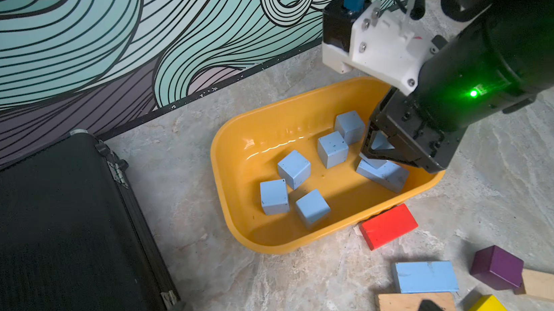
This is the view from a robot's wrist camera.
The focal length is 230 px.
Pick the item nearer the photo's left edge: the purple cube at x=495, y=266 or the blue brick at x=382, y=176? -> the blue brick
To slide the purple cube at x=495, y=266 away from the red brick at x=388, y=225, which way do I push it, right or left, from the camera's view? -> right
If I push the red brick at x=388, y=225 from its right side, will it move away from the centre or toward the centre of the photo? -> toward the centre
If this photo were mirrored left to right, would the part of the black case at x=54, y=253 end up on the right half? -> yes
